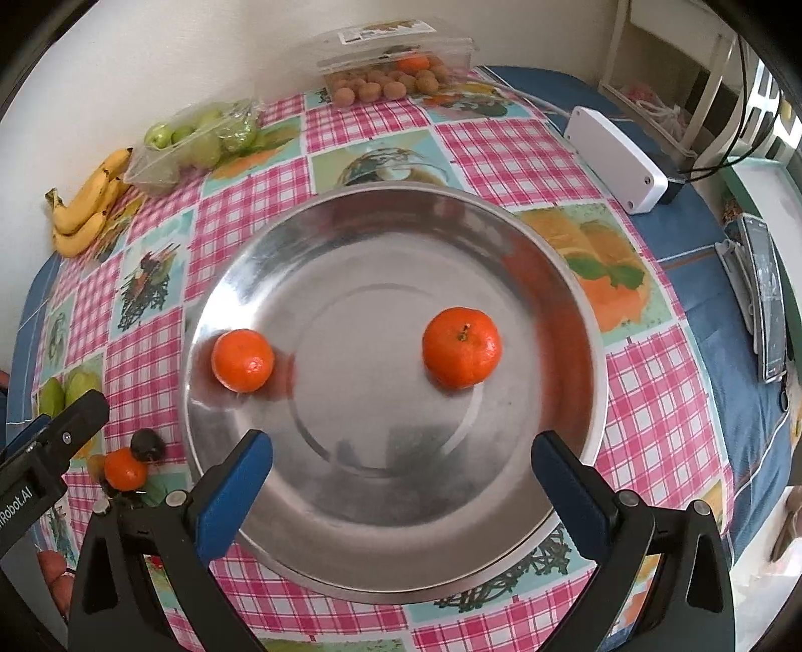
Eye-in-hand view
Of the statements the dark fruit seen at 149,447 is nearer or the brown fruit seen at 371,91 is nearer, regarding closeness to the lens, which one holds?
The dark fruit is nearer
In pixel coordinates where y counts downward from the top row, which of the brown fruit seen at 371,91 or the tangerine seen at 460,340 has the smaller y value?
The brown fruit
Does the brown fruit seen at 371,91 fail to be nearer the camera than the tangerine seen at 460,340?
Yes
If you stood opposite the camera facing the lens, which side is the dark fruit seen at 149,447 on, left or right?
Right
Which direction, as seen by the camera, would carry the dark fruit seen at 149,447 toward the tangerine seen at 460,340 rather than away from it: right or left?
Right
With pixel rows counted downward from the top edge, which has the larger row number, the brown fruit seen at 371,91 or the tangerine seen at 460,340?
The tangerine
